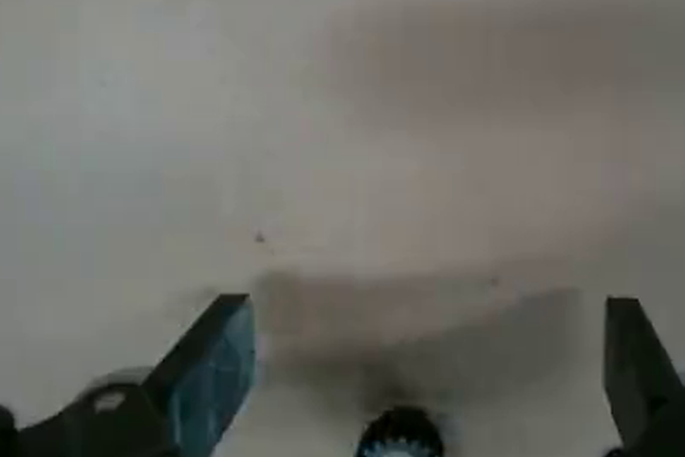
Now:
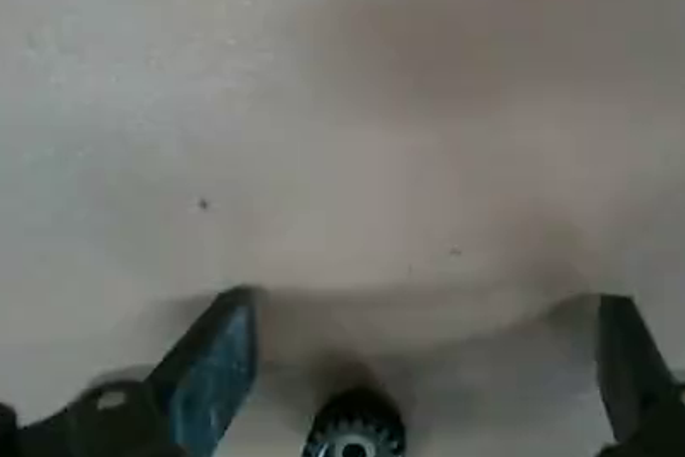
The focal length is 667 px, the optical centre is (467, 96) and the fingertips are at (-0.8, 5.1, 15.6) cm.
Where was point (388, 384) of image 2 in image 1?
[427, 402]
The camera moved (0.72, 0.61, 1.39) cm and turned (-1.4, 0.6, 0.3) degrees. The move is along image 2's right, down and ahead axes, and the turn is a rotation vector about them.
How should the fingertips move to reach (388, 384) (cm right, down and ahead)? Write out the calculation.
Same point in image 1: (427, 402)
Lens distortion: small
Without the rotation = (427, 402) rotated by (1.4, -0.6, -0.3) degrees = (422, 383)
Shift in x = 422 - 388 = 34 px
Pixels from centre = 422 - 467 = -45 px
Depth = (focal length * move right - pixels from centre * move ahead) / shift = (667 * 0.72 - (-45) * 1.39) / 34 = (480.24 - (-62.55)) / 34 = 542.79 / 34 = 16.0 cm
Right of the camera = (x - centre x) * depth / focal length = (388 - 467) * 16.0 / 667 = -1.9 cm
Down from the camera = (y - centre y) * depth / focal length = (384 - 96) * 16.0 / 667 = 6.9 cm
Offset = (right, down, depth) - fingertips = (-1.9, 6.9, 16.0) - (-0.8, 5.1, 15.6) = (-1.1, 1.8, 0.4) cm
Would the fingertips close on that exact spot? no
